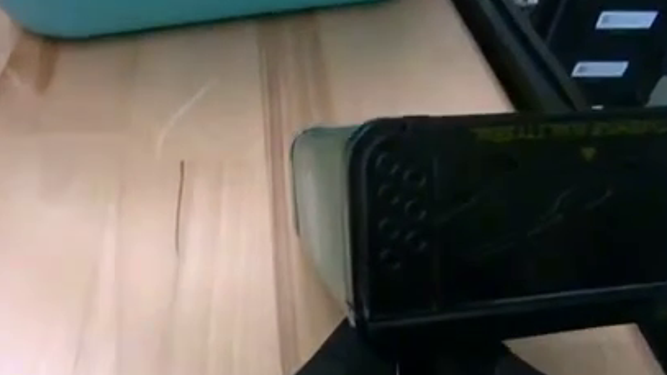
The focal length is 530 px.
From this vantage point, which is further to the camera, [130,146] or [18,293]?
[130,146]

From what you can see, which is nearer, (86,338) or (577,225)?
(577,225)

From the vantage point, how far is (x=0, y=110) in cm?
18.0

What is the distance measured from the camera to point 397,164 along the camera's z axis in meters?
0.071

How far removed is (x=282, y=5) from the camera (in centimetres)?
23.1

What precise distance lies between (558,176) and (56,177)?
0.480 ft

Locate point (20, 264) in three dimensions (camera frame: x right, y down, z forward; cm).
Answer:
(-8.3, 2.1, 13.8)

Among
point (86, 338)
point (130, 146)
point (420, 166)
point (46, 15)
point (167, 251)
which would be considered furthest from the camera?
point (46, 15)

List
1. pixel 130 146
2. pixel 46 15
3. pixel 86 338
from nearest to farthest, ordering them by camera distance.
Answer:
pixel 86 338 < pixel 130 146 < pixel 46 15

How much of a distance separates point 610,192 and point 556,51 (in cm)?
38.0

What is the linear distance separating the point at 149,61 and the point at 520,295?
179mm

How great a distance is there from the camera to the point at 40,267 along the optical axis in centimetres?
13.8

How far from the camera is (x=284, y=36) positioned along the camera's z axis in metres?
0.231

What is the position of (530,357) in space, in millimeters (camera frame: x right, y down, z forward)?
(49, 43, 131)

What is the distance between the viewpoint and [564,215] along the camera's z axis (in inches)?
2.85

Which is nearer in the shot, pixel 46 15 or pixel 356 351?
pixel 356 351

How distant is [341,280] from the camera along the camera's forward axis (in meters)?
0.082

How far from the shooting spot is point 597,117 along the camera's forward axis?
0.072m

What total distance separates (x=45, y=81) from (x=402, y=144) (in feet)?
0.564

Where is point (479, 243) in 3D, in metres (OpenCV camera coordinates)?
(0.020, 0.008, 0.072)

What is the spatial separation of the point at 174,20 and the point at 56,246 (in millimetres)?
112

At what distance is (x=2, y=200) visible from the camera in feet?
0.503

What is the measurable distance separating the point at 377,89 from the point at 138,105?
9.0 cm
